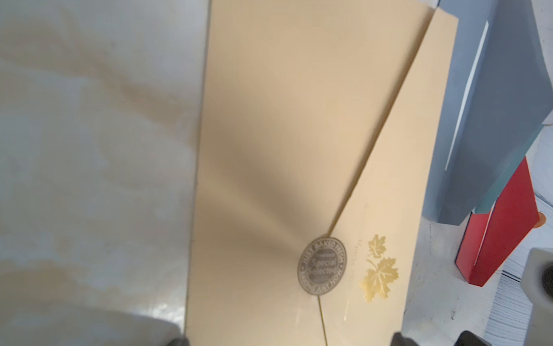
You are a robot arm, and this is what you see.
**Say which is nearer to the lens: the surface at (405, 240) or the round sticker at (323, 265). Answer in a sentence.**
Between the round sticker at (323, 265) and the surface at (405, 240), the nearer to the camera turns out to be the round sticker at (323, 265).

**Depth-wise, how much farther is the surface at (489, 277) than the surface at (408, 134)? I need it in centimetres. Answer in a sentence.**
Along the viewing axis, the surface at (489, 277) lies beyond the surface at (408, 134) by 23.5 cm.

**Which one is farther, camera-wise: the surface at (251, 126) or the surface at (350, 110)? Answer in a sentence.**
Of the surface at (251, 126) and the surface at (350, 110), the more remote from the camera is the surface at (350, 110).

**Find out if the surface at (258, 152) is farther than 6 cm from the camera**
yes

